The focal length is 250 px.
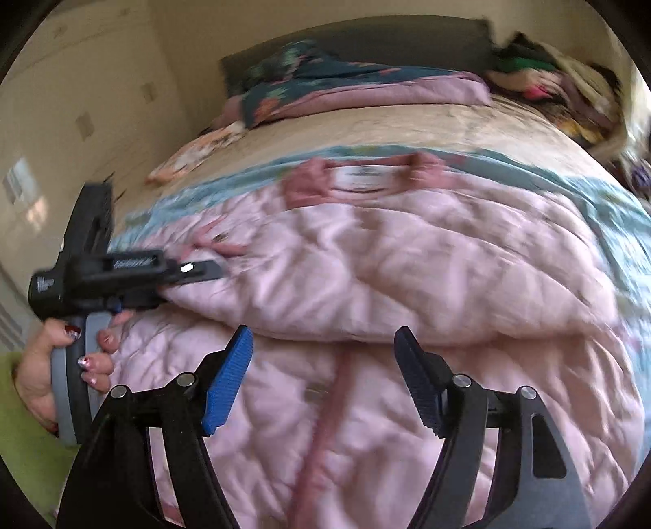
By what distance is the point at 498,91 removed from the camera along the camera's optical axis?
103.0cm

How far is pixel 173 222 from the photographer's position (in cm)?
37.7

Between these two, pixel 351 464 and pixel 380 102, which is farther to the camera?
pixel 380 102

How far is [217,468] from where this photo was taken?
109mm

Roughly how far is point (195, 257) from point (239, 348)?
0.18 m

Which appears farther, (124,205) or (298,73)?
(298,73)

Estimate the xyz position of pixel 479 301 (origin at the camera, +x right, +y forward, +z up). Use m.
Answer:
(0.095, 0.131, -0.021)

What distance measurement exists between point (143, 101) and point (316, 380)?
8.952 feet

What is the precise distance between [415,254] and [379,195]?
0.591 feet

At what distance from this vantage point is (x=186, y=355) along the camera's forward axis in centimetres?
18.2

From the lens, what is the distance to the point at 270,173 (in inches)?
18.30

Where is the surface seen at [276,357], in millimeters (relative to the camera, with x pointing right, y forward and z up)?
(-35, 172, -66)

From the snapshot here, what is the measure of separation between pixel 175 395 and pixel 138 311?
0.778 feet

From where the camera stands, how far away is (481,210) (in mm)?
180

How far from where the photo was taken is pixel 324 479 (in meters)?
0.10

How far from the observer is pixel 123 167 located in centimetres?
150.3

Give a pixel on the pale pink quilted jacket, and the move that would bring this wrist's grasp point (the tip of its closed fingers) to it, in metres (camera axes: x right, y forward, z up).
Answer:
[407,277], offset (0.053, 0.025, 0.030)

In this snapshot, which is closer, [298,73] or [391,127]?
[391,127]
